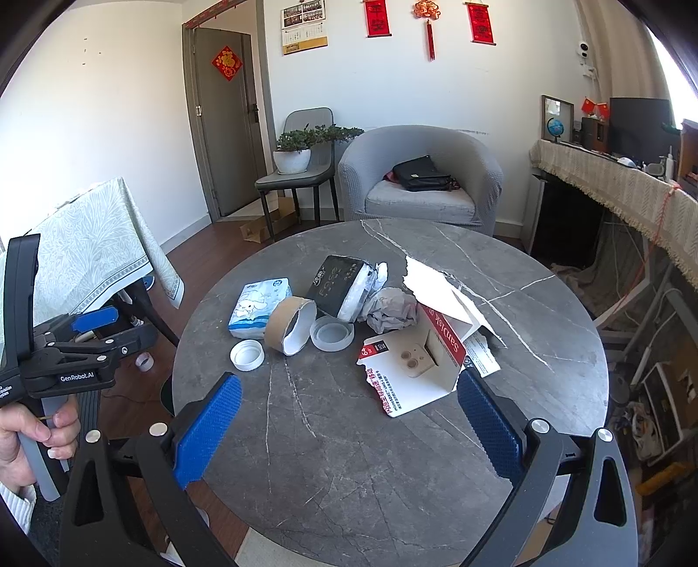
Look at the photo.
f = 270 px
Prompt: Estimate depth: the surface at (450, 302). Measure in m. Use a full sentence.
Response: The range from the camera to the surface at (450, 302) is 0.20 m.

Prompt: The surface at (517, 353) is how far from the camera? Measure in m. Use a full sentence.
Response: The distance from the camera to the surface at (517, 353) is 0.21 m.

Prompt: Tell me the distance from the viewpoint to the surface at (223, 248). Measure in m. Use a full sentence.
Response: Looking through the camera, the surface at (223, 248) is about 1.72 m away.

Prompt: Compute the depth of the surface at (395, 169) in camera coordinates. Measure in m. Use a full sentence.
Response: The distance between the lens and the surface at (395, 169) is 1.35 m.

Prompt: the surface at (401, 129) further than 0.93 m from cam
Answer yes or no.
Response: yes

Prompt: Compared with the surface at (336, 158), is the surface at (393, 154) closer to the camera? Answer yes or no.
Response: yes

